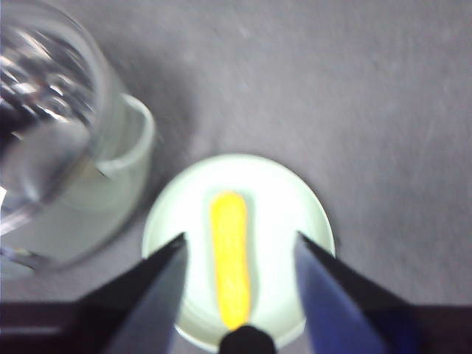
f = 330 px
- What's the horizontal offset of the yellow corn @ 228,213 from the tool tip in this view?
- 0.5 in left
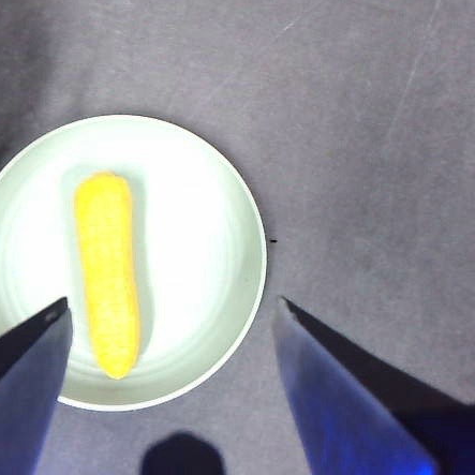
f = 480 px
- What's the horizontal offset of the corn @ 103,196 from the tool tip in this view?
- 1.9 in left
